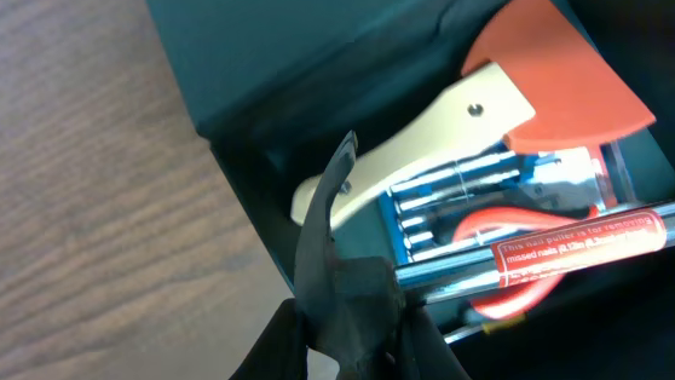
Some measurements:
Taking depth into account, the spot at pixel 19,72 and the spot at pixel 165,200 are 12 cm apart.
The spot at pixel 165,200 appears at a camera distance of 24 cm.
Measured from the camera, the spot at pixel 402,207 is 22 cm away.
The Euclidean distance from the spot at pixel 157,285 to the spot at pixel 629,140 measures 29 cm.
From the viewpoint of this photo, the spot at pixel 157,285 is 24 cm away.
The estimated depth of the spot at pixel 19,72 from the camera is 24 cm.
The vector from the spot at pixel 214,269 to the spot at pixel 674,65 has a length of 26 cm.
